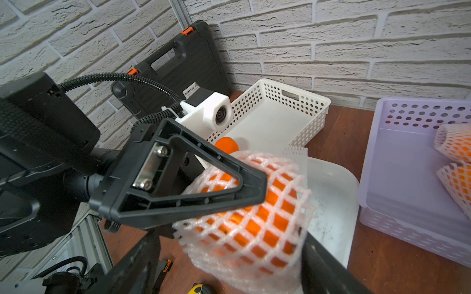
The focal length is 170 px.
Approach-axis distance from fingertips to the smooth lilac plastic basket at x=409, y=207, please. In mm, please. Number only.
156
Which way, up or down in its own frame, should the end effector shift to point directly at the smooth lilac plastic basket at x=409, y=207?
down
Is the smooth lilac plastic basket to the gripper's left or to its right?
right
